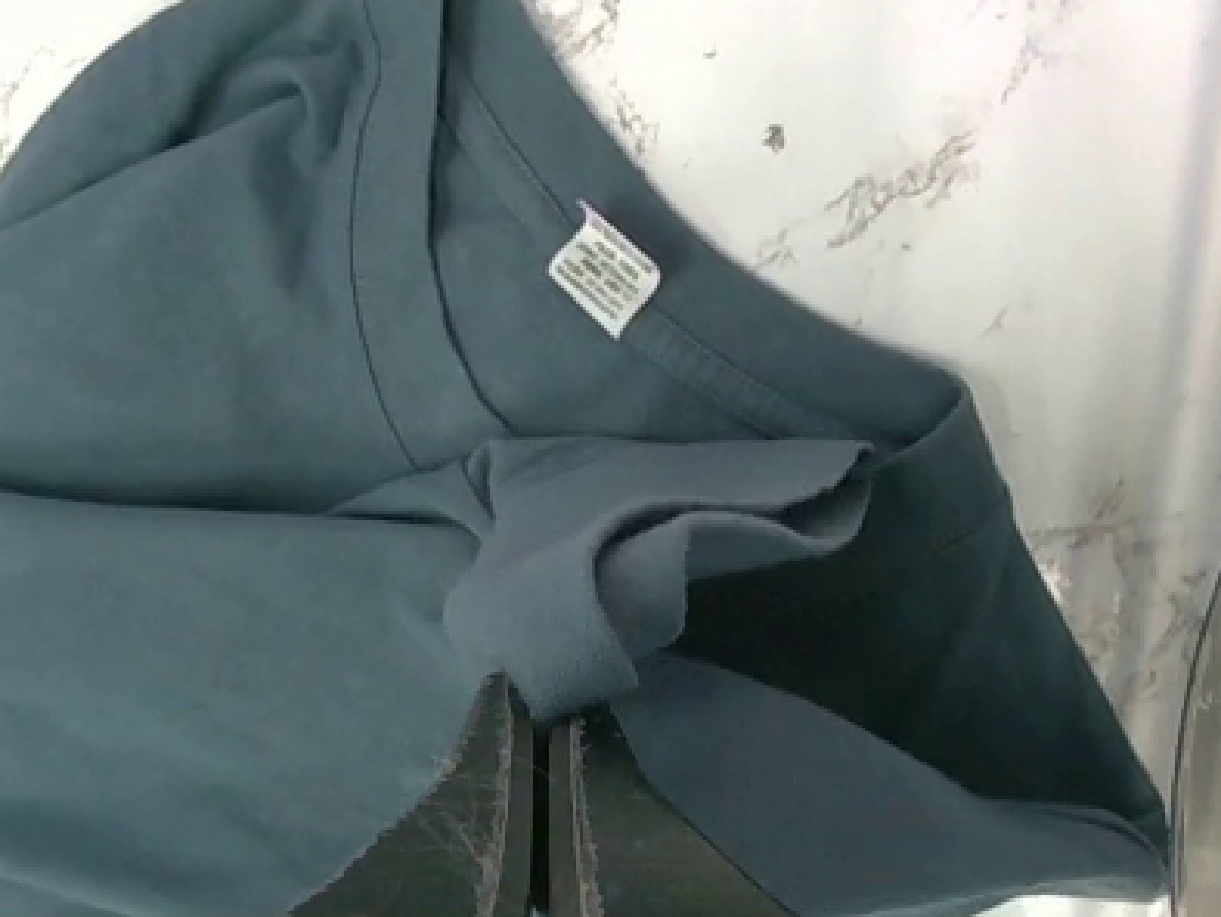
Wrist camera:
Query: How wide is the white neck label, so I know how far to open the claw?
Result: Around 2.7 centimeters
